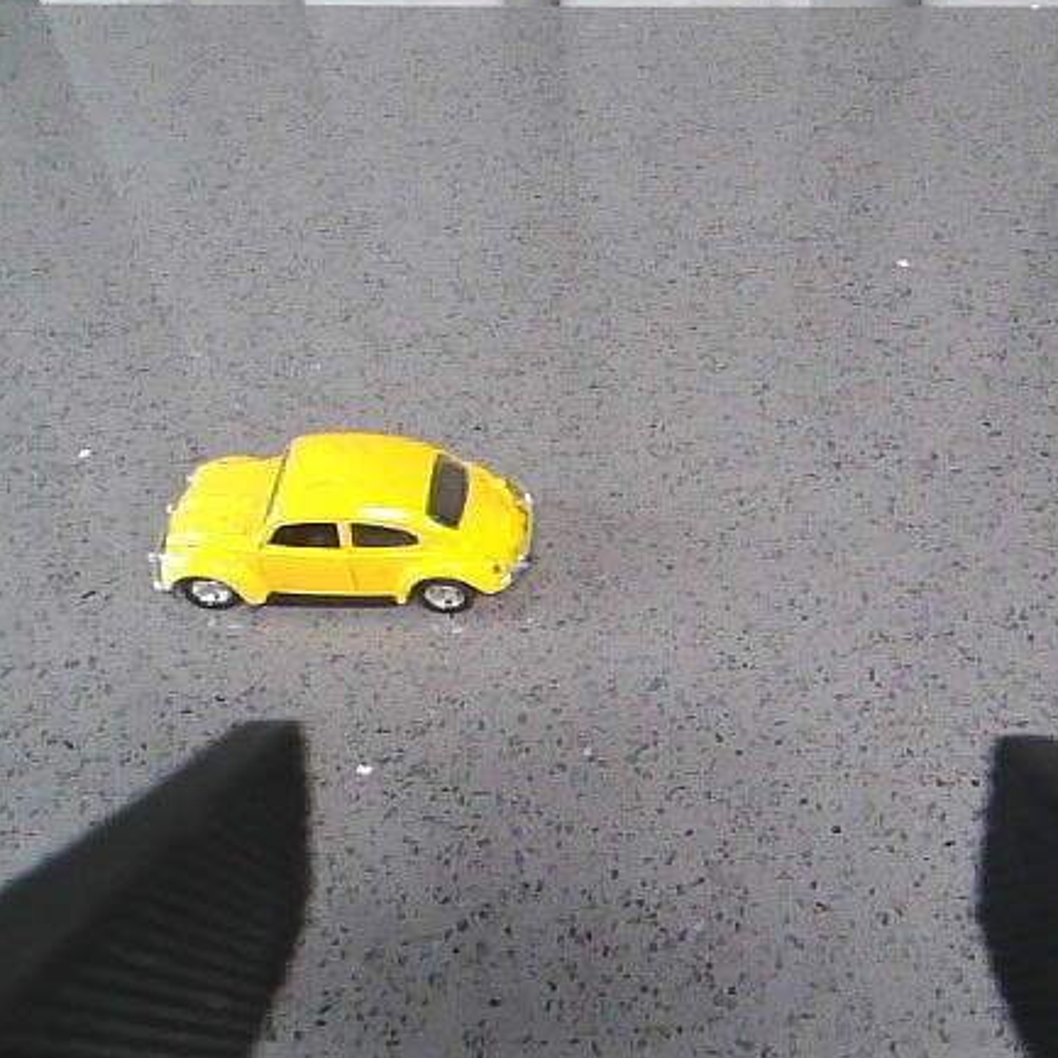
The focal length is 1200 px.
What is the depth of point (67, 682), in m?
0.34
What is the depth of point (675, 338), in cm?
44.3
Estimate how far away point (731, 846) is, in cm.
31.0
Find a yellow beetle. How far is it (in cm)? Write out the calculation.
Pixel: (355, 514)
Edges: (170, 518), (532, 525)
Size in the image = √((532 - 170)² + (525 - 518)²) = 362 px
Physical size ≈ 10.6 cm
Distance from the camera = focal length × physical size / size in the image = 1200 × 10.6 / 362 = 35.1 cm
